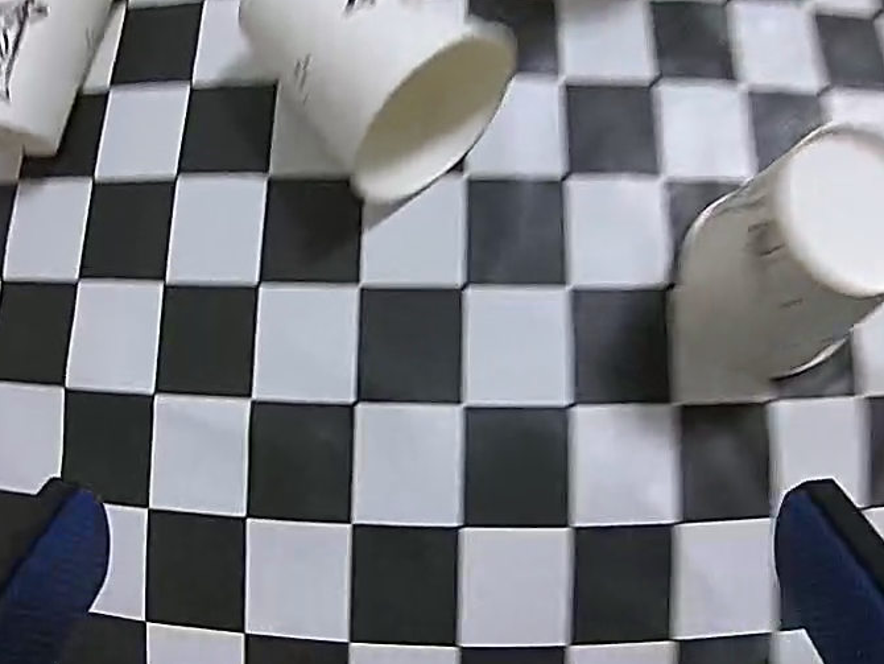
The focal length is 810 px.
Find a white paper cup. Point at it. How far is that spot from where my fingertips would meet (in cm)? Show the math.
Where the fingertips would meet: pixel (436, 459), depth ≈ 13.1 cm
White paper cup: pixel (399, 81), depth ≈ 25.0 cm
Ahead = object depth − fingertip depth = 25.0 − 13.1 = 11.9 cm
Right of the fingertips ≈ -1.2 cm
Down from the fingertips ≈ -8.7 cm
Straight-line distance = √(ahead² + right² + down²) = √(11.9² + (-1.2)² + (-8.7)²) = 14.8 cm
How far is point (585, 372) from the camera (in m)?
0.29
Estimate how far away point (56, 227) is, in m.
0.32
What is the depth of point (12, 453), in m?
0.29
